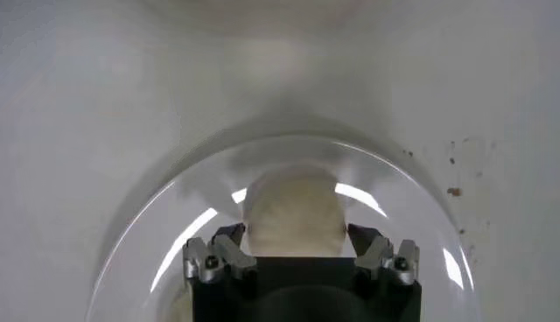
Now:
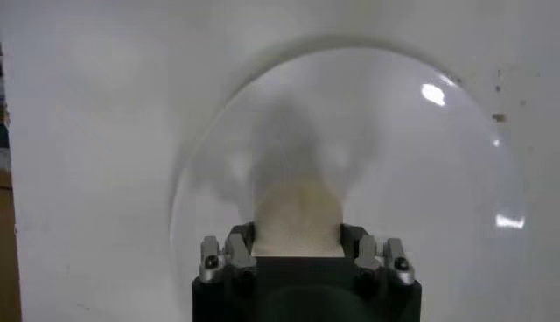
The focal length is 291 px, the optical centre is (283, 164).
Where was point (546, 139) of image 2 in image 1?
[505, 212]
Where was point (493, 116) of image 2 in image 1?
[449, 191]
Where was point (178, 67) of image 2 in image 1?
[101, 157]
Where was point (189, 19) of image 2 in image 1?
[112, 105]
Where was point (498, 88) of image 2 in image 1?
[452, 160]
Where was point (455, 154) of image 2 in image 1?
[406, 236]
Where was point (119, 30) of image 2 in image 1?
[34, 119]
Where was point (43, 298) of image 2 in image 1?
out of view
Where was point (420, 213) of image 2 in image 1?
hidden
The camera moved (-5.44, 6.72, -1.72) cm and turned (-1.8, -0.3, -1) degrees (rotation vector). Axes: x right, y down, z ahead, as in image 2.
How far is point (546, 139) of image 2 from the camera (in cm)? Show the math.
Same point in image 1: (505, 212)
Lens distortion: small
Corrected for the turn = (505, 212) rotated by (1.8, 0.3, 1) degrees = (506, 207)
Disparity in y = 207 - 139 = 68 px
Pixels from centre = 207 - 164 = 43 px
Depth = (focal length × move down - pixels from centre × move ahead) / disparity = (291 × 6.72 - 43 × (-1.72)) / 68 = (1955.52 - (-73.96)) / 68 = 2029.48 / 68 = 29.8 cm
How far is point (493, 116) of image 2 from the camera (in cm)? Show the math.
Same point in image 1: (449, 191)
Lens distortion: small
Corrected for the turn = (449, 191) rotated by (1.8, 0.3, 1) degrees = (450, 185)
Disparity in y = 185 - 116 = 69 px
Pixels from centre = 185 - 164 = 21 px
Depth = (focal length × move down - pixels from centre × move ahead) / disparity = (291 × 6.72 - 21 × (-1.72)) / 69 = (1955.52 - (-36.12)) / 69 = 1991.64 / 69 = 28.9 cm
